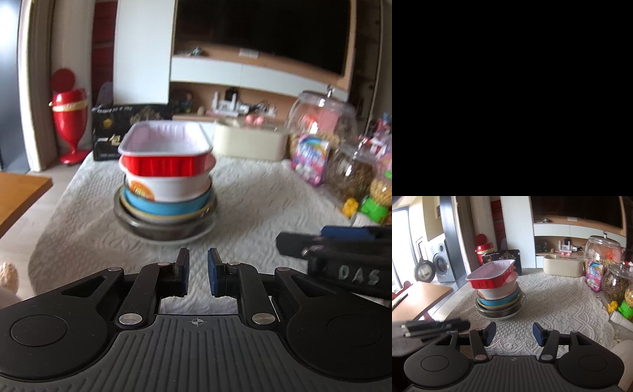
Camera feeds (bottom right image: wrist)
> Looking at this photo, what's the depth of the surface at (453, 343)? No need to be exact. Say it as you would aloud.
Seven centimetres
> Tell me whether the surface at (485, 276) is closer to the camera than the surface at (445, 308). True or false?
True
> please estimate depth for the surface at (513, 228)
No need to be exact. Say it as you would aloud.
One hundred fifty-seven centimetres
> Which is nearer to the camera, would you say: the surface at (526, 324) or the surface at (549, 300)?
The surface at (526, 324)
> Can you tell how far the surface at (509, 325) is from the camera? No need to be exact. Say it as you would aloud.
Thirty-six centimetres
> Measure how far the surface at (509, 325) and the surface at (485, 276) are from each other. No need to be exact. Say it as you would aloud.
Nineteen centimetres
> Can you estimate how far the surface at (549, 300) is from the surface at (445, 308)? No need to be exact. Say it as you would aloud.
One hundred twenty-eight centimetres
